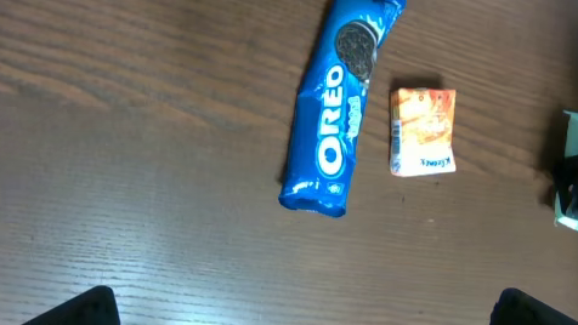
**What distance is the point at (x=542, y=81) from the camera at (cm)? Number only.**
39.2

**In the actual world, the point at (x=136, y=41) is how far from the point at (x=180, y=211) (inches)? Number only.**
5.2

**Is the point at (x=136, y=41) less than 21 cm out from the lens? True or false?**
False.

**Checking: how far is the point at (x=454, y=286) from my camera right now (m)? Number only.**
0.383

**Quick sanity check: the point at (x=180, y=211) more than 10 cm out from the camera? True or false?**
True.

